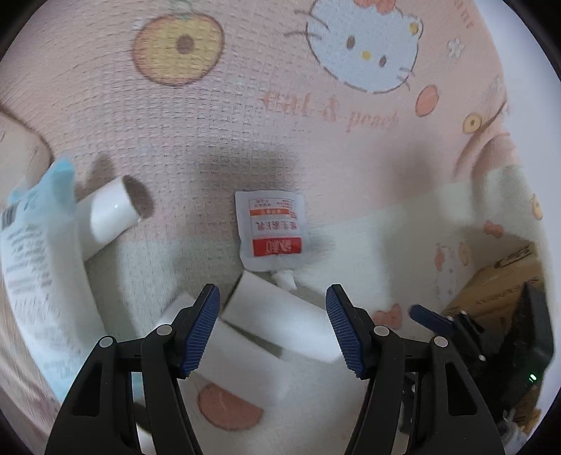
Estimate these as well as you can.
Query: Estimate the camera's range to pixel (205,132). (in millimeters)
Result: About 159 millimeters
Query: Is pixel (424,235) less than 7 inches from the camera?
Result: No
